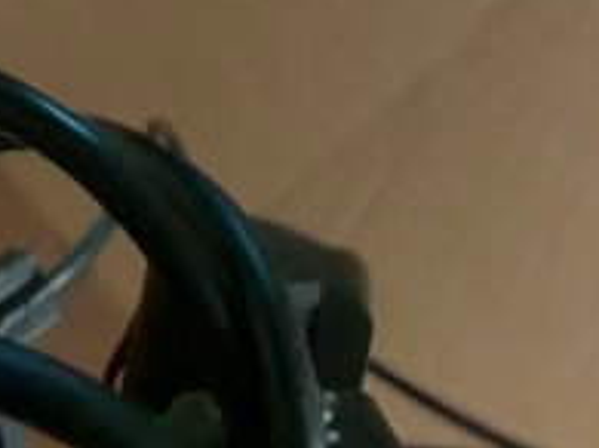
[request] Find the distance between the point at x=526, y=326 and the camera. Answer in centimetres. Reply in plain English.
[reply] I'd estimate 92.0 cm.
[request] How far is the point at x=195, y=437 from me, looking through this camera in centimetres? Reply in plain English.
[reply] The depth is 8.5 cm.
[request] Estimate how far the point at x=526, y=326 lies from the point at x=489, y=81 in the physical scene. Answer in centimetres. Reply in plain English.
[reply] It comes to 22.3 cm.
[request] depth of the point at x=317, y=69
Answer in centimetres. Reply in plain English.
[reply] The depth is 90.3 cm.
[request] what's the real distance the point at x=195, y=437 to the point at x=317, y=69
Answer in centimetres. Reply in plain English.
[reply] The distance is about 83.5 cm.
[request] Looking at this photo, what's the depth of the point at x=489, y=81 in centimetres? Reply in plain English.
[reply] That's 88.1 cm.
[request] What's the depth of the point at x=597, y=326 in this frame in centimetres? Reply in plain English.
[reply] 91.0 cm or so.
